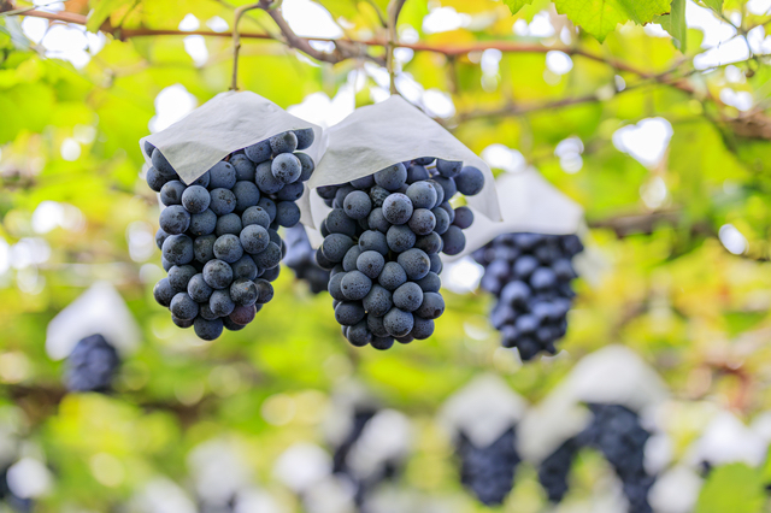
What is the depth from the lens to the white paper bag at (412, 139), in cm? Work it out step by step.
Edge pixels: (308, 181), (502, 218)
True size across the view: about 16.2 cm
Size in the image = sqrt((502 - 308)^2 + (218 - 181)^2) = 197 px
Focal length: about 1780 px
Depth = focal length * true size / size in the image = 1780 * 16.2 / 197 = 146.4 cm
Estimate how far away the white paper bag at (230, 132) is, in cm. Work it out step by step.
Edge pixels: (142, 154), (318, 125)
True size across the view: about 14.3 cm
Size in the image = sqrt((318 - 142)^2 + (154 - 125)^2) = 178 px
Depth = focal length * true size / size in the image = 1780 * 14.3 / 178 = 143.0 cm
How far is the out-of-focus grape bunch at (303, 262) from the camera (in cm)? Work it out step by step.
Edge pixels: (286, 228), (322, 291)
True size across the view: about 7.4 cm
Size in the image = sqrt((322 - 286)^2 + (291 - 228)^2) = 73 px
Depth = focal length * true size / size in the image = 1780 * 7.4 / 73 = 180.4 cm
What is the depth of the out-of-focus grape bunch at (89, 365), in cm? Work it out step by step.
Edge pixels: (97, 333), (96, 391)
True size across the view: about 10.1 cm
Size in the image = sqrt((97 - 96)^2 + (391 - 333)^2) = 58 px
Depth = focal length * true size / size in the image = 1780 * 10.1 / 58 = 310.0 cm
